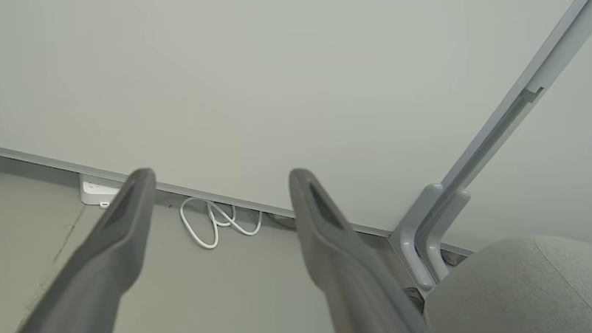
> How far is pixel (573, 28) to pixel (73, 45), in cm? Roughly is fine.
87
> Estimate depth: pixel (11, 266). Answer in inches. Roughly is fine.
21
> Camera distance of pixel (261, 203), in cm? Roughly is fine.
81
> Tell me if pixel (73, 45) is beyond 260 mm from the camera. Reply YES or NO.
YES
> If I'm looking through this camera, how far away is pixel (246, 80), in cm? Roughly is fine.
63
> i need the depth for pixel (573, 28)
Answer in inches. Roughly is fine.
28
